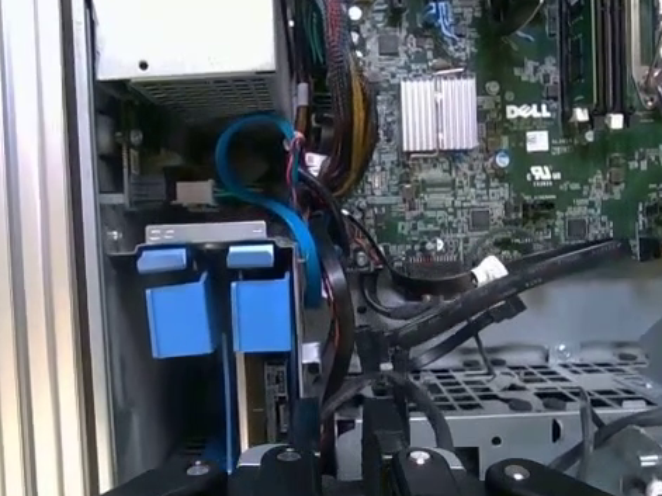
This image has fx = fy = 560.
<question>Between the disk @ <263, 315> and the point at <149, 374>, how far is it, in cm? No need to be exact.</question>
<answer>8</answer>
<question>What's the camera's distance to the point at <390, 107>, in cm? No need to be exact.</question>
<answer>33</answer>
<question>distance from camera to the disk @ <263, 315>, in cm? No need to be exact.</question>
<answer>20</answer>
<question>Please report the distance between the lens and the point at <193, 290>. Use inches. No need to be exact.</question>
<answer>8</answer>
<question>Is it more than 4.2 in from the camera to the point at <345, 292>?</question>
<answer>yes</answer>
